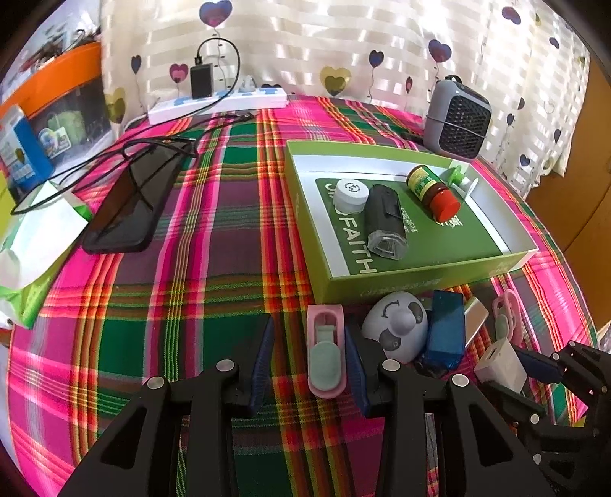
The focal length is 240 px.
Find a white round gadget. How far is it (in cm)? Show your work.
Location: (351, 194)
Endpoints: (334, 191), (366, 201)
Apparent size = √((366 − 334)² + (201 − 191)²) = 34 px
Physical size ≈ 2.6 cm
Depth = focal length × physical size ÷ apparent size = 240 × 2.6 ÷ 34 = 18.4 cm
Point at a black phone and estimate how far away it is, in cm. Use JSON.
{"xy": [124, 225], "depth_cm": 14.8}
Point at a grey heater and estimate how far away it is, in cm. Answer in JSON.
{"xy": [459, 114], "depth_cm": 24.2}
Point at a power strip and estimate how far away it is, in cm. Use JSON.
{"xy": [264, 97], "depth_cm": 33.1}
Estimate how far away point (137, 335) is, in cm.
11.0
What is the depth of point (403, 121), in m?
0.413
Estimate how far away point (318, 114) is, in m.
0.346
